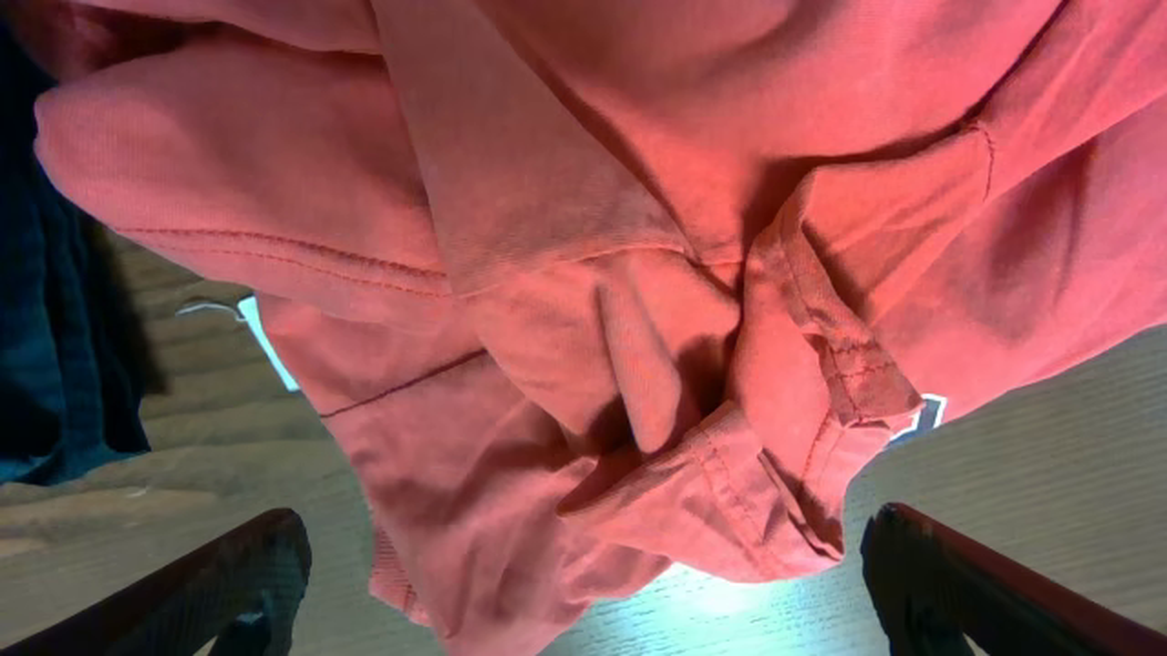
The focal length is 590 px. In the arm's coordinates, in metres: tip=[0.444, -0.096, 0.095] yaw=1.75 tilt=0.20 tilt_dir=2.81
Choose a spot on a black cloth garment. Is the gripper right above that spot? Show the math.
Black cloth garment: pixel (70, 381)
Spot straight below the gripper: (561, 391)
Offset right in the picture ≈ -0.129 m
Offset up in the picture ≈ 0.001 m
Picture right, in the arm's axes = (cos(yaw), sin(yaw)) = (cos(1.75), sin(1.75)) = (-0.178, 0.984)
Picture up, in the arm's axes = (-sin(yaw), cos(yaw)) = (-0.984, -0.178)
Move = offset right × picture right + offset up × picture up = -0.129 × (-0.178, 0.984) + 0.001 × (-0.984, -0.178) = (0.022, -0.127) m
New position = tip + move = (0.444, -0.096) + (0.022, -0.127) = (0.466, -0.223) m
Distance to move = √(0.022² + (-0.127)²) = 0.129 m
Lined up (within 0.02 m)? 0.129 ≥ 0.02, so no
